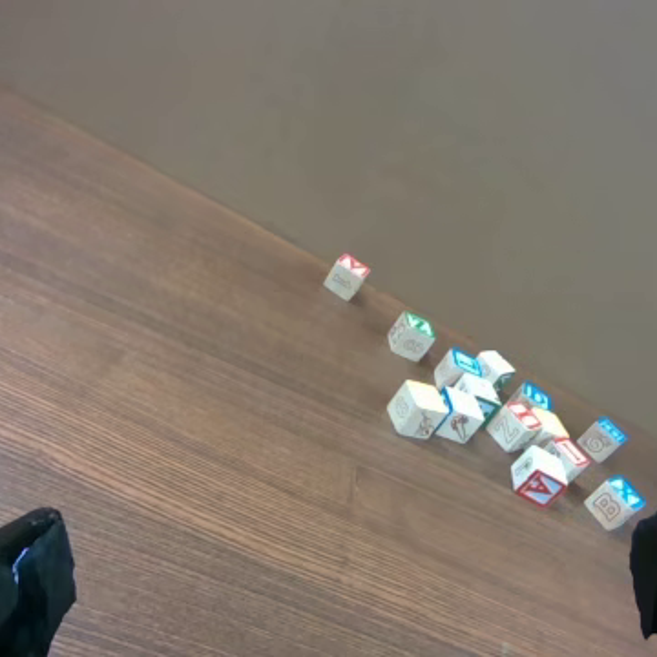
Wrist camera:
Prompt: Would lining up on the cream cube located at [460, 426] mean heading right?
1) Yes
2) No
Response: 1

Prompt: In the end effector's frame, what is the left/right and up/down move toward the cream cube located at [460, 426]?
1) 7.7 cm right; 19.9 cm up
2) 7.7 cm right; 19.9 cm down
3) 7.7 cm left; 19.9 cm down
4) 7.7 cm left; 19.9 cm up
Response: 2

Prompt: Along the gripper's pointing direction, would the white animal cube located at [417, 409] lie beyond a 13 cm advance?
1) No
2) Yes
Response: 2

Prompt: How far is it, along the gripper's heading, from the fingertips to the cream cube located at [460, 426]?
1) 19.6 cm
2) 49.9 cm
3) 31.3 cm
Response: 3

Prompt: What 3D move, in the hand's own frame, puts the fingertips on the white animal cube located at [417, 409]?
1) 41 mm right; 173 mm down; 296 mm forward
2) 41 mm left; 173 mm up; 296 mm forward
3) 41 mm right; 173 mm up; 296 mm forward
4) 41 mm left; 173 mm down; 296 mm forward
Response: 1

